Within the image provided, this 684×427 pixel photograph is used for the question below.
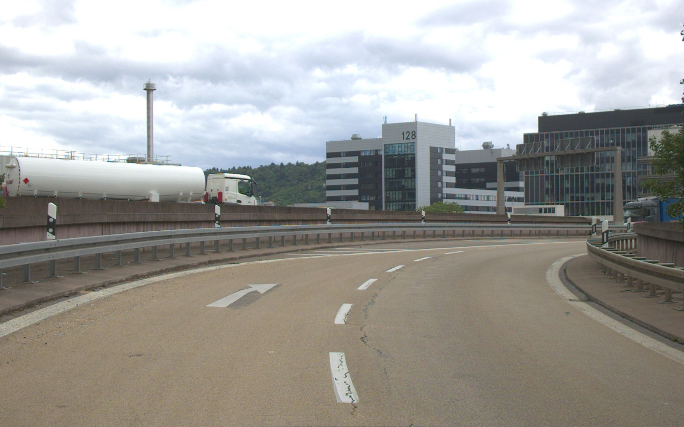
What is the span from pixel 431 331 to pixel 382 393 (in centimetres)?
514

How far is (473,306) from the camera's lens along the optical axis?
18923 millimetres

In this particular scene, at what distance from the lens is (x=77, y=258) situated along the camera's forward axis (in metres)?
19.3

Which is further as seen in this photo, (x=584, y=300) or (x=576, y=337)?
(x=584, y=300)

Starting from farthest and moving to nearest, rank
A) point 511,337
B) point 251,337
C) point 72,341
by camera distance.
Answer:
point 511,337, point 251,337, point 72,341

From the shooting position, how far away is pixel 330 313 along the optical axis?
16.8 metres

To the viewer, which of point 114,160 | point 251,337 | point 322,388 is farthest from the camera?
point 114,160

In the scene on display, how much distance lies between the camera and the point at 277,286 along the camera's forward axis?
21080 mm

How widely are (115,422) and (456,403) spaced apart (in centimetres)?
276

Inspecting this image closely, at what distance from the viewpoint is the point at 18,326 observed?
44.3 ft

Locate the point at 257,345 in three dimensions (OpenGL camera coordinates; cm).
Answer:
(-86, -142, -1276)

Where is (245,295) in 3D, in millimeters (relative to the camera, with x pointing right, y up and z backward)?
(-1471, -1330, -19029)

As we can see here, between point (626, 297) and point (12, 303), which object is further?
point (626, 297)

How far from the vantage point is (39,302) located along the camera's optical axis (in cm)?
1558

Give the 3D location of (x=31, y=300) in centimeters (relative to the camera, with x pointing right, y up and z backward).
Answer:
(-398, -118, -1576)

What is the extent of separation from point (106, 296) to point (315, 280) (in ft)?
20.1

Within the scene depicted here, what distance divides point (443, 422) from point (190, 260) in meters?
18.7

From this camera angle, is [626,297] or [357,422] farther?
[626,297]

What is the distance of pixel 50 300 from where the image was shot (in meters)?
16.0

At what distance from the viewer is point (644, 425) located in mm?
8896

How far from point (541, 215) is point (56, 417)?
6801cm

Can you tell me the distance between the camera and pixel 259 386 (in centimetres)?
1005

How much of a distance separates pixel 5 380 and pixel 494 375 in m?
4.32
